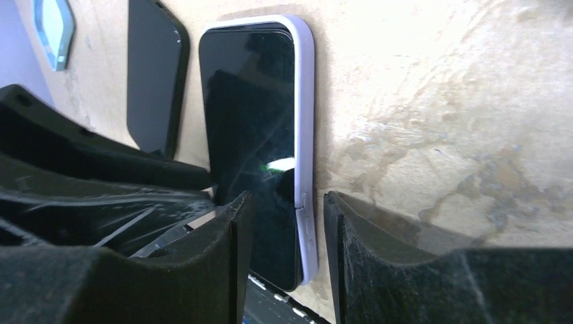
Prompt: In gripper-forward terms, how far away is the black phone at [158, 36] from the tips?
A. 5 centimeters
B. 11 centimeters
Response: B. 11 centimeters

Prompt: Looking at the gripper, is the black phone at [158, 36] off to its left or its right?
A. right
B. left
Response: B. left

Prompt: How much does the wrist need to advance for the fingertips to be even with the smooth white case at [299, 30], in centimeters? No need to be exact.
Response: 4 centimeters.

